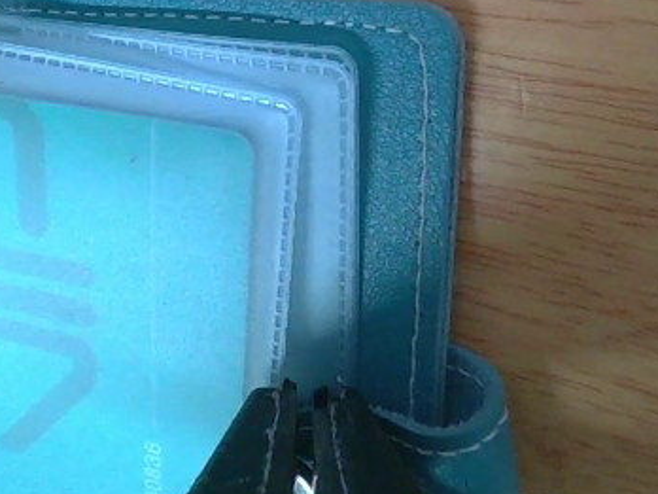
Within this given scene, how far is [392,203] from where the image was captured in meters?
0.084

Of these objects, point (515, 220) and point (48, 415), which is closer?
point (515, 220)

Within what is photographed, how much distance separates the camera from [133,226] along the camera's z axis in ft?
0.299

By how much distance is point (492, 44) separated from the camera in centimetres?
7.6

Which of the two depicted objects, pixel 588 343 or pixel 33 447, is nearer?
pixel 588 343

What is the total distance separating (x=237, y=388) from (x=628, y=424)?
0.046 meters

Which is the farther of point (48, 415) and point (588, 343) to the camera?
point (48, 415)

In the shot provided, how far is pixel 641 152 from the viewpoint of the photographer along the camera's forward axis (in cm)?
7.5

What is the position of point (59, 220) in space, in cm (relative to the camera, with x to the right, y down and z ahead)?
(-3.5, -0.3, 9.4)

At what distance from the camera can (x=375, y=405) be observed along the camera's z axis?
9.5 centimetres

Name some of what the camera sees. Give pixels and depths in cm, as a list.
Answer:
- blue-grey card holder [399, 169]: 8.3 cm
- teal credit card [80, 318]: 10.0 cm

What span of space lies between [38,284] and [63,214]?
13 mm

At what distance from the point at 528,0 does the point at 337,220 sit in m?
0.031

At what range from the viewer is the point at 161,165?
0.283 feet

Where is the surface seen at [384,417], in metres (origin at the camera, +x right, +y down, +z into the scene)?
(0.006, 0.019, 0.088)

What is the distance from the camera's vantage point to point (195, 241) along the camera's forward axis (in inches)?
3.52

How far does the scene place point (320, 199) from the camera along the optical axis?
0.085m

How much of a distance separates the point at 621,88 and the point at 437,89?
18 mm
